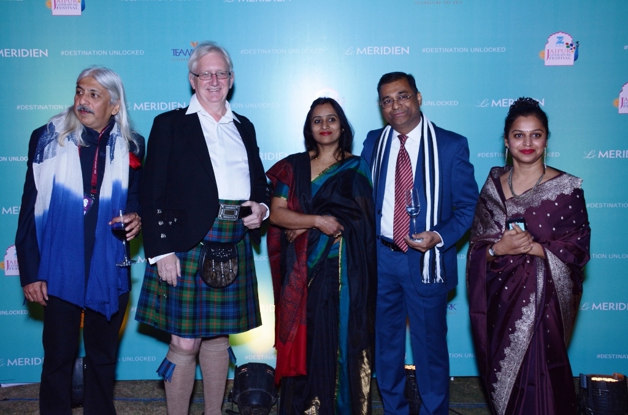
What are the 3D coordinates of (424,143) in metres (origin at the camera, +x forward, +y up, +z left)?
(2.79, 0.36, -0.61)

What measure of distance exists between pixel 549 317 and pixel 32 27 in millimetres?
3784

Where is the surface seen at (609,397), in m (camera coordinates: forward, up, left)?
(2.94, -1.11, -1.72)

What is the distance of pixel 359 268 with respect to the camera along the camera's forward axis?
2.71 m

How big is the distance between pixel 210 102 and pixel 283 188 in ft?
1.99

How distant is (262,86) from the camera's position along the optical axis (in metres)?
3.68

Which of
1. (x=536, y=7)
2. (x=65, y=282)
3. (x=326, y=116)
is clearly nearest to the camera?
(x=65, y=282)

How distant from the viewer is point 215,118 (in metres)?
2.61

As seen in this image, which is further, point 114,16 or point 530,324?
point 114,16

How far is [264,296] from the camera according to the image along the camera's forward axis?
3.85 metres

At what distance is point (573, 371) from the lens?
3.79 metres

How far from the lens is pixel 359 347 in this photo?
2721mm

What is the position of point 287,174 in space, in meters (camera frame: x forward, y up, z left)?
(2.79, 0.19, 0.15)

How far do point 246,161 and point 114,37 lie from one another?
1725 mm

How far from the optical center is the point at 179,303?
2475 millimetres

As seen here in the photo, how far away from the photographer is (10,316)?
147 inches

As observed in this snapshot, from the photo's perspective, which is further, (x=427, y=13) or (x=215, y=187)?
(x=427, y=13)

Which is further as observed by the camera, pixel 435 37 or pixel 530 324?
pixel 435 37

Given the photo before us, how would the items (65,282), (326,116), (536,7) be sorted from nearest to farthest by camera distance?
(65,282), (326,116), (536,7)

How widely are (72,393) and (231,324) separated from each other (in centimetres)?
142

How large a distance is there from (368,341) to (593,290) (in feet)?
6.71

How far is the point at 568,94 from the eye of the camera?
3.62 metres

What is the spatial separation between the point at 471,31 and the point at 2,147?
11.4ft
